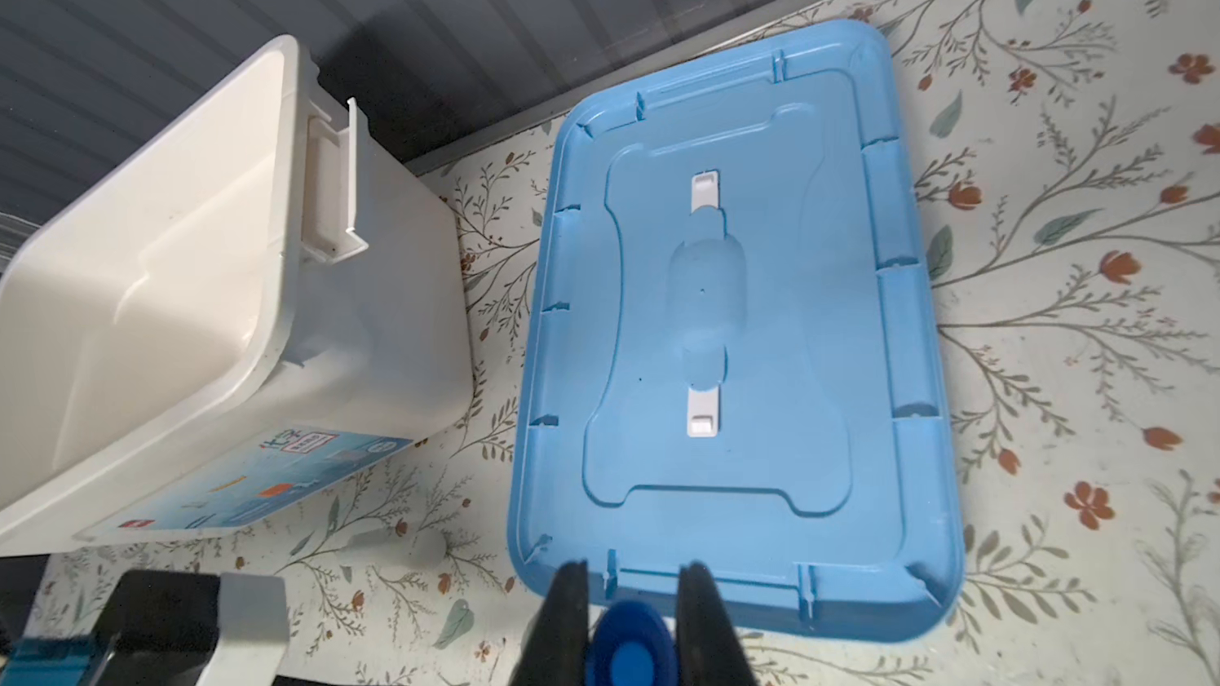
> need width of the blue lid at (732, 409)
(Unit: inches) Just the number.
9.8
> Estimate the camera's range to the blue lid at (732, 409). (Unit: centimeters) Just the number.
31.2
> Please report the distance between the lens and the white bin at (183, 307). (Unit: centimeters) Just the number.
49.4
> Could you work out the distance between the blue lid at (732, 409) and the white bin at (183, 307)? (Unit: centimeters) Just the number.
49.7
